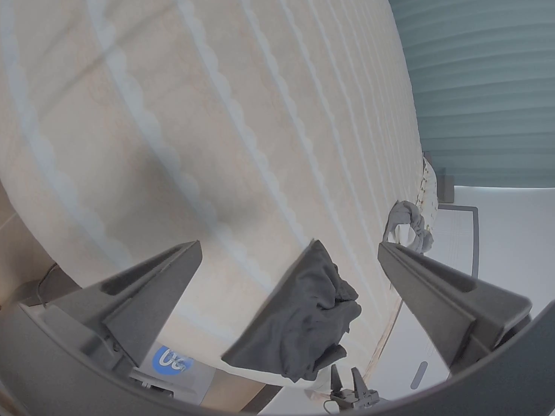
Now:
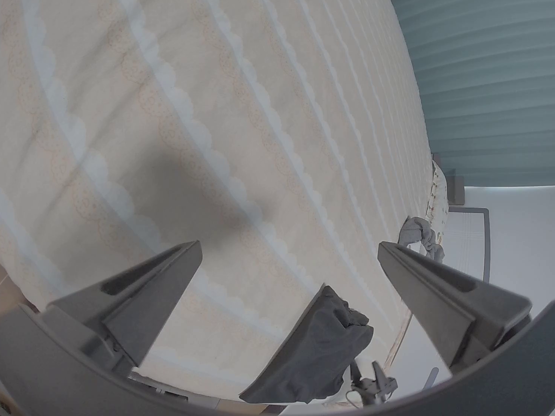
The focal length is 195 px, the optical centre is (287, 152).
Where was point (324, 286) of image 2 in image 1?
[314, 240]
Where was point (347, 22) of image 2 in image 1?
[343, 5]
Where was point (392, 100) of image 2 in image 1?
[384, 84]
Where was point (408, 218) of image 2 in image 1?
[397, 201]
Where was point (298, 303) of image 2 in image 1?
[286, 251]
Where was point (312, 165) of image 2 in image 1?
[305, 113]
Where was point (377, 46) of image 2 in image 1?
[371, 33]
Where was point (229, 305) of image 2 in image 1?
[215, 230]
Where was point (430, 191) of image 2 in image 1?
[419, 185]
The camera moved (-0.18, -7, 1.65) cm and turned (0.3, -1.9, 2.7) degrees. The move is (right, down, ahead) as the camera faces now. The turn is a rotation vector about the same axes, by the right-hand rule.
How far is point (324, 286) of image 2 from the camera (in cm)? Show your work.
Match in image 1: (314, 240)
Lens distortion: too large to triangulate
Depth by eye ≈ 25.7 cm
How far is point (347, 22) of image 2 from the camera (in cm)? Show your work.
Match in image 1: (343, 5)
Lens distortion: too large to triangulate
Depth by eye ≈ 35.5 cm
